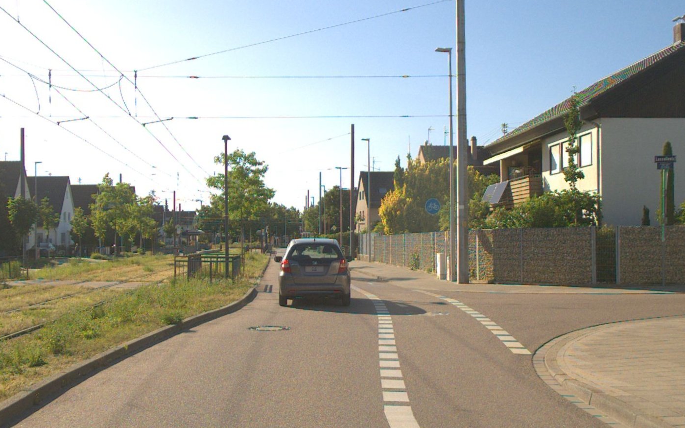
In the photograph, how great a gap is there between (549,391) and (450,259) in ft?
76.9

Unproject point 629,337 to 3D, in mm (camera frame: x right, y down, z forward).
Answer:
(4476, 1836, 12468)

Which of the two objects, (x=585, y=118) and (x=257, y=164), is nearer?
(x=585, y=118)

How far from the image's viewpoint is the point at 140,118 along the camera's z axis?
28.8 m

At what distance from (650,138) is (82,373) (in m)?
26.7

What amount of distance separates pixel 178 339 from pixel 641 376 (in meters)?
6.68

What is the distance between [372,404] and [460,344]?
4.62m

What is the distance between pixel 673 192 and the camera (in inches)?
1203

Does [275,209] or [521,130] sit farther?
[275,209]

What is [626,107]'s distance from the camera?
30.5m

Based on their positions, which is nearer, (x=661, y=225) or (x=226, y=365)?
(x=226, y=365)

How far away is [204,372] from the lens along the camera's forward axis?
8.98m

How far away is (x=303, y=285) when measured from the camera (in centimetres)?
1718

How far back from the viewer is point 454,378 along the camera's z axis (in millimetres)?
8945

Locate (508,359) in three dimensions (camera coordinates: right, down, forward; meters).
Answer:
(2.16, 1.81, 10.35)

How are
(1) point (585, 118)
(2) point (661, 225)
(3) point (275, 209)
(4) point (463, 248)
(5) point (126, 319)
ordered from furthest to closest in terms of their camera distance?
1. (3) point (275, 209)
2. (1) point (585, 118)
3. (4) point (463, 248)
4. (2) point (661, 225)
5. (5) point (126, 319)

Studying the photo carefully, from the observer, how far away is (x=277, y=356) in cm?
1045

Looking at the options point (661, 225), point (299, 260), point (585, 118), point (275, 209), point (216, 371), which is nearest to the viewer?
point (216, 371)

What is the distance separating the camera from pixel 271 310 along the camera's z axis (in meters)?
17.0

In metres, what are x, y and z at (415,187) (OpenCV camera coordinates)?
(5.06, -1.74, 55.02)

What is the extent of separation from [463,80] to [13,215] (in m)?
38.9

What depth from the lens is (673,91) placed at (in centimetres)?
3064

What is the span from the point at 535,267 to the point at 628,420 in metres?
20.5
